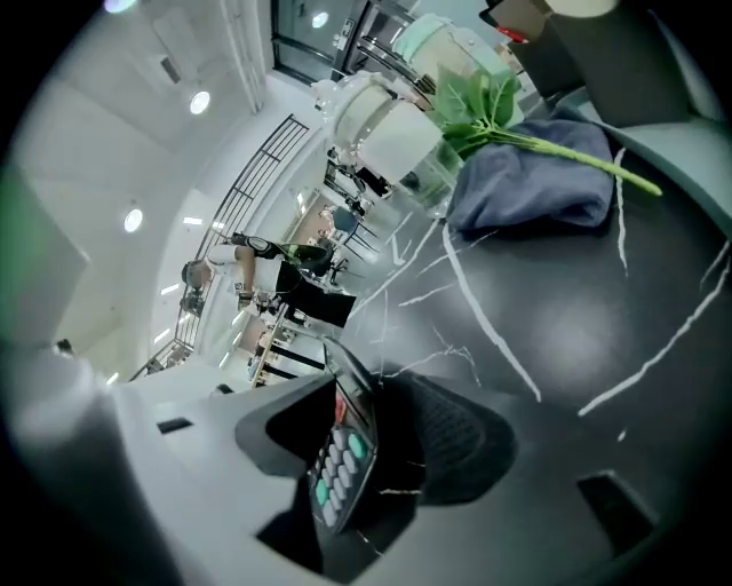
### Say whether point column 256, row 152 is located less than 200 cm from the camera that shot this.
no

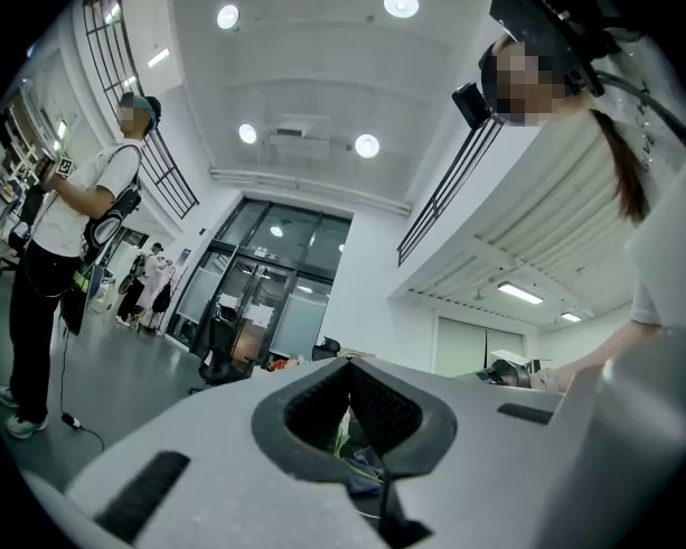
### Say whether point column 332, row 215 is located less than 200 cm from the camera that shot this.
no

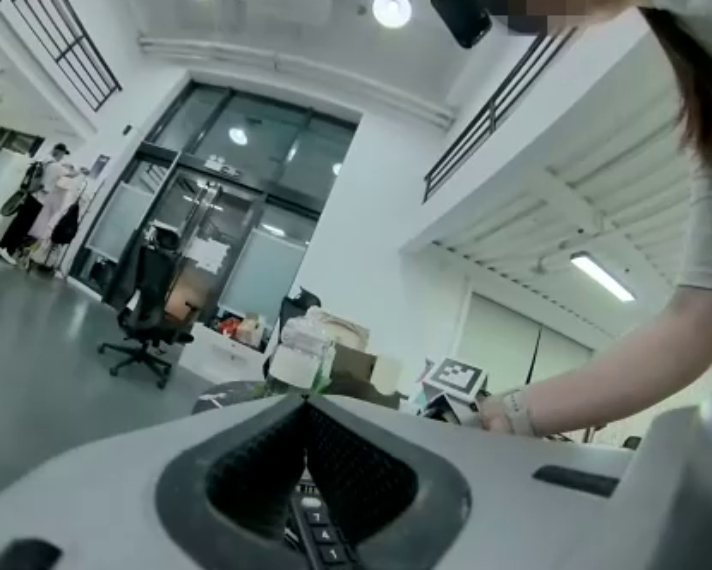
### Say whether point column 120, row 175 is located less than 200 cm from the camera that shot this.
no

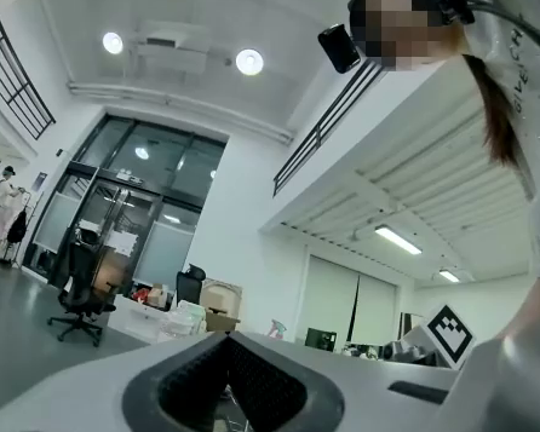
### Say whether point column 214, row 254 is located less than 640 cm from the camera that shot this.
yes

